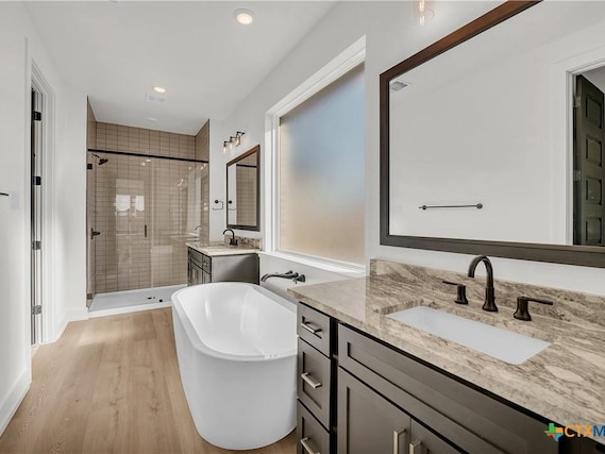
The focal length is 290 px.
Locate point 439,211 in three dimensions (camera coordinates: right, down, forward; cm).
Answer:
(63, -7, 136)

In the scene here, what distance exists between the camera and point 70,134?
315cm

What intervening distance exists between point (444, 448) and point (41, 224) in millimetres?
3373

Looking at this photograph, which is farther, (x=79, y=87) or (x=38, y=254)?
(x=79, y=87)

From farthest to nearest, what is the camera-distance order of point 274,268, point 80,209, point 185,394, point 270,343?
point 80,209, point 274,268, point 270,343, point 185,394

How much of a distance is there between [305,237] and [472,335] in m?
1.66

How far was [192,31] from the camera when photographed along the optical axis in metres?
2.18

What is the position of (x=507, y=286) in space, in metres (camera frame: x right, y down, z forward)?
(0.76, 0.22, 1.10)

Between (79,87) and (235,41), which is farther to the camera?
(79,87)

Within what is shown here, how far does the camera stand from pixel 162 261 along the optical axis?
4682 millimetres

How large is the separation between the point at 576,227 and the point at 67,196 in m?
4.13

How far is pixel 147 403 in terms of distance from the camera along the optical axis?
6.10ft

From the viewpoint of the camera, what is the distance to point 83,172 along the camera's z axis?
322cm

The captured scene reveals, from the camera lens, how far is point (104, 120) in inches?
166

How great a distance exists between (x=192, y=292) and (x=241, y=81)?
2.18 metres

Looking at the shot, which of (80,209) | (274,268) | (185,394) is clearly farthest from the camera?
(80,209)

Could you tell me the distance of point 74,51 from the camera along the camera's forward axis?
2435 mm

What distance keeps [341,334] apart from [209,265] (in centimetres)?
217

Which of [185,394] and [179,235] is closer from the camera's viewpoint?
[185,394]

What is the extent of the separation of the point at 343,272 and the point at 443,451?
125 cm

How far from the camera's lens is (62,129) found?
3.02 metres

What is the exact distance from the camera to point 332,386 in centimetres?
110

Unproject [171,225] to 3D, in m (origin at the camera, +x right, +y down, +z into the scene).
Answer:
(-2.16, -0.02, 4.72)
